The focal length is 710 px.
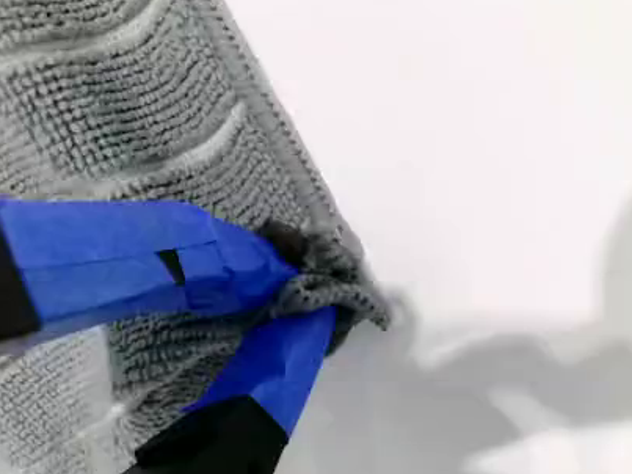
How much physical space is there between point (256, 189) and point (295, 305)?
0.029 metres

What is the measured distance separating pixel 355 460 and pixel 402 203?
62 mm

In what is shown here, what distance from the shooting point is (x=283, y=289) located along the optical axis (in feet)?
0.422

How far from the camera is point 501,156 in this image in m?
0.128

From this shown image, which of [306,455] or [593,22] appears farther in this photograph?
[306,455]

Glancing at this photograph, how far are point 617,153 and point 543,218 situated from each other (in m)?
0.018

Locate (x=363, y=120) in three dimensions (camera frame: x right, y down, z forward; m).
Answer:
(0.009, -0.023, 0.137)

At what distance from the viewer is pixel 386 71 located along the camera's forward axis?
132 mm

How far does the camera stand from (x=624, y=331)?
13.0 cm

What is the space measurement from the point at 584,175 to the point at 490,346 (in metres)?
0.040

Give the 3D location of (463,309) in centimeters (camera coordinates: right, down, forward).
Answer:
(3.0, 1.5, 14.0)

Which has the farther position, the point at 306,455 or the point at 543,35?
the point at 306,455

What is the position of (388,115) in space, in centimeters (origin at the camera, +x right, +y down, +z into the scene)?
(1.4, -2.3, 13.4)

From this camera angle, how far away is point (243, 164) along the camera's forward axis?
0.146m

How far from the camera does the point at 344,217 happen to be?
5.67 inches

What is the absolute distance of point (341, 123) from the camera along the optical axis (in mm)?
139

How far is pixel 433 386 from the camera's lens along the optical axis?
14.8 cm

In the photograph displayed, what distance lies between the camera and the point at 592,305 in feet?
0.428

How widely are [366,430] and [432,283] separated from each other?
4.0 cm

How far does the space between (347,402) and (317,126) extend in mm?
61

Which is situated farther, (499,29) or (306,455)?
(306,455)
